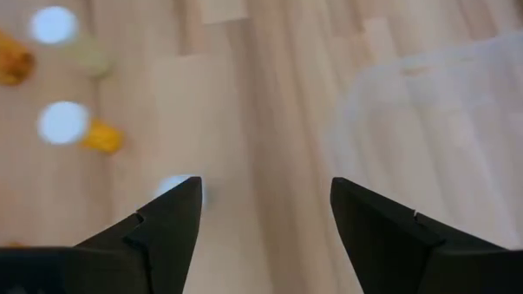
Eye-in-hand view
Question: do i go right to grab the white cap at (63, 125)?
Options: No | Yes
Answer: No

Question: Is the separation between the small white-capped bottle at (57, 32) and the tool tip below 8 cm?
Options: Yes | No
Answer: No

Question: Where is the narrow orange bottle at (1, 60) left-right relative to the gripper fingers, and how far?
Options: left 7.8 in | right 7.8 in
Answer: left 7.8 in

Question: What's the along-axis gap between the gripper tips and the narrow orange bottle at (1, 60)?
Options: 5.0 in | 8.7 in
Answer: 5.0 in

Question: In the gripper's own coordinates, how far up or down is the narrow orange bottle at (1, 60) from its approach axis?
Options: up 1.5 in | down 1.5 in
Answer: up 1.5 in

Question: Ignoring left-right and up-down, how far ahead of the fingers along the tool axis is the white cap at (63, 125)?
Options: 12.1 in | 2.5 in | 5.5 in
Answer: 2.5 in

